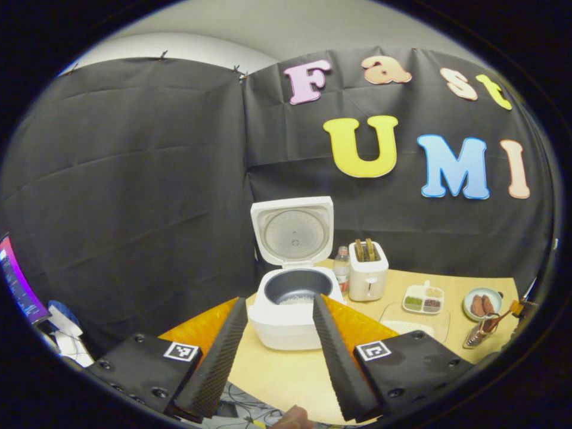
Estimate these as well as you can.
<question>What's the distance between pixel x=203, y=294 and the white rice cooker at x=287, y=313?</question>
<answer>Estimated: 70.4 cm.</answer>
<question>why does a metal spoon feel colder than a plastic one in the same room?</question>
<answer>metal conducts heat away from your hand faster than plastic does.</answer>
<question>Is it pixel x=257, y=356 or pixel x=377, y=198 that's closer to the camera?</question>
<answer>Going with pixel x=257, y=356.</answer>
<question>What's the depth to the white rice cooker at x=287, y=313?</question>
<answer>That's 40.3 cm.</answer>
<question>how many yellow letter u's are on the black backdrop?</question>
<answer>just one</answer>
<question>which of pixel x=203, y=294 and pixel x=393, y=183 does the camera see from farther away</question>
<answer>That's pixel x=203, y=294.</answer>
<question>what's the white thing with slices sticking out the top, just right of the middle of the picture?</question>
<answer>a toaster</answer>
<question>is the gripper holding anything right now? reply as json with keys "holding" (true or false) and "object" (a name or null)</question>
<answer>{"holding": false, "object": null}</answer>
